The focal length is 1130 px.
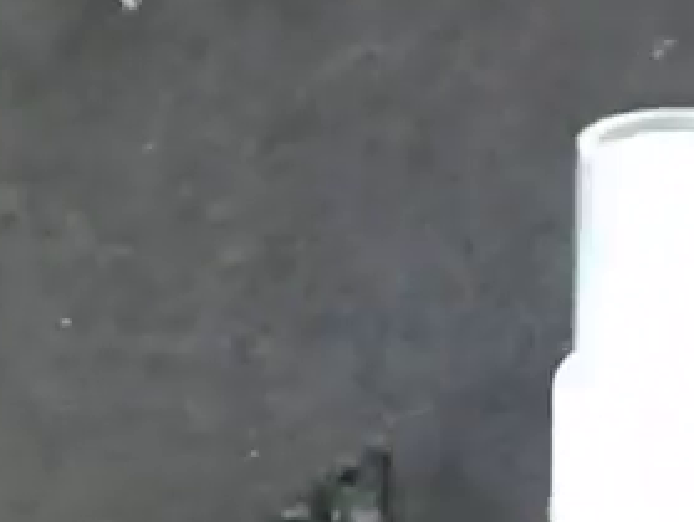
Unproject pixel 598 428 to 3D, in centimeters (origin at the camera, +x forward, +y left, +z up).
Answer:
(10.4, -2.4, -1.6)

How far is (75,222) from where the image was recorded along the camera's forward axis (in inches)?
4.87

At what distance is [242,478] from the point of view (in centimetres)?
13.3

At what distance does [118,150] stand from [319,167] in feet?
0.067

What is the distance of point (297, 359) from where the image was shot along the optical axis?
12.5 cm

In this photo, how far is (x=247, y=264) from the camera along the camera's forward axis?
0.399 feet

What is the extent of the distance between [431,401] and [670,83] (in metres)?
0.043

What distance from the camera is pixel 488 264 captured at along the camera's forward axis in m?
0.116

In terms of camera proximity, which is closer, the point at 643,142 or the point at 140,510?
the point at 643,142

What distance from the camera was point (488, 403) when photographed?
123 mm

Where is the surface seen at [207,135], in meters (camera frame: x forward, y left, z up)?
(0.117, 0.014, 0.012)

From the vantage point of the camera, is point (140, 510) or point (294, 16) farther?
point (140, 510)

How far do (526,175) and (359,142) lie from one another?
17mm

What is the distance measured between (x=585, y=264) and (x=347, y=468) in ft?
0.123

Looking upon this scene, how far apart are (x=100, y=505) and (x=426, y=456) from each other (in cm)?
4.1

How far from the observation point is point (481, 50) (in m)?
0.107

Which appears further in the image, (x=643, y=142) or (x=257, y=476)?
(x=257, y=476)

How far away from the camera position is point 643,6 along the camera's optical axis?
10.3cm

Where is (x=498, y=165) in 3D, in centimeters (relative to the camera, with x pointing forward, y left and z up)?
(11.1, -1.5, 1.0)

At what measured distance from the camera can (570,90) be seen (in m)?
0.107
